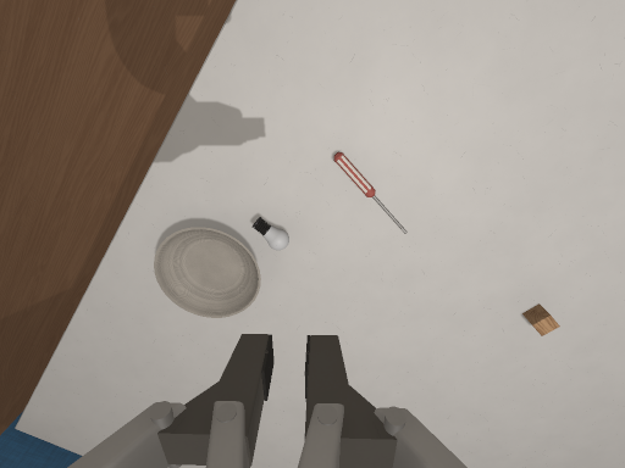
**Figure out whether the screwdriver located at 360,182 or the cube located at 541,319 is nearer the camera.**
The screwdriver

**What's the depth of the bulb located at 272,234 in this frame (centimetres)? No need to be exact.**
38 centimetres

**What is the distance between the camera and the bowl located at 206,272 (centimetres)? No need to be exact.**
43 centimetres

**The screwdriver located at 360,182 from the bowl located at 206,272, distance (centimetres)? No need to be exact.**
24 centimetres

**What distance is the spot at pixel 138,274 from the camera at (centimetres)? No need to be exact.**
44 centimetres

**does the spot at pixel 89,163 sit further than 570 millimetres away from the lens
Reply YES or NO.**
YES

